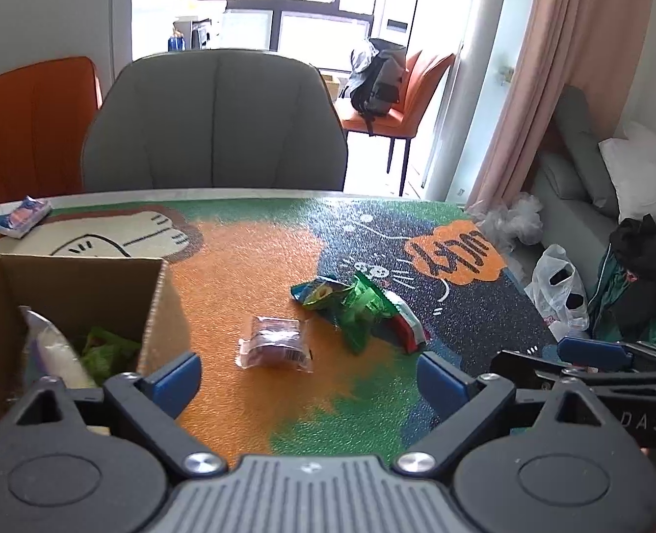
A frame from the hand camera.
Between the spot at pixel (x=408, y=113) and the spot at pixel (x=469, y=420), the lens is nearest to the spot at pixel (x=469, y=420).
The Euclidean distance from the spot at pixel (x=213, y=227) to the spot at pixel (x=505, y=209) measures 70.6 inches.
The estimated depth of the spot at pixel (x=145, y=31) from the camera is 29.0 inches.
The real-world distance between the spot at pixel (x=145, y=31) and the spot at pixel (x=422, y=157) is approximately 66.7 inches.
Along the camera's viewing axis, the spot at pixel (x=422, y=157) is 81.6 inches out.
